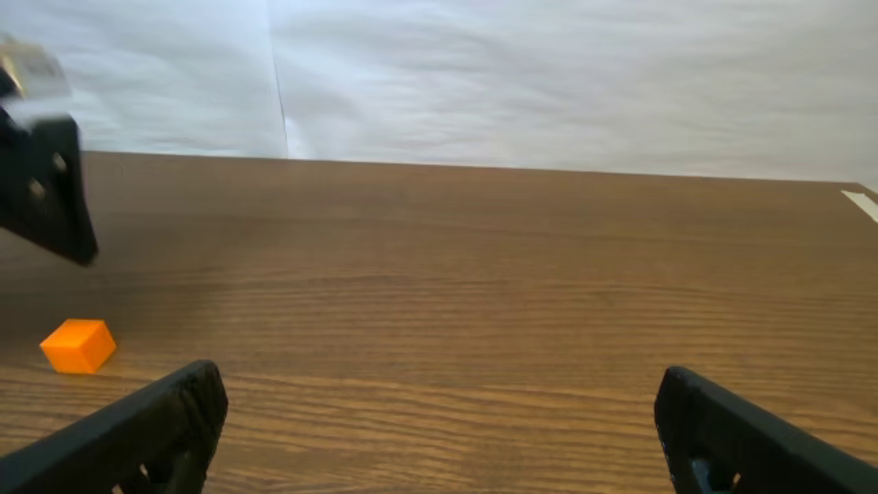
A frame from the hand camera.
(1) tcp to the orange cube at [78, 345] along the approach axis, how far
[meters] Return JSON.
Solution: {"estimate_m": 0.156}
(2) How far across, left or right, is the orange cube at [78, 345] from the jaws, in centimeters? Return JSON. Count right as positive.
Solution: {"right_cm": -24.3}
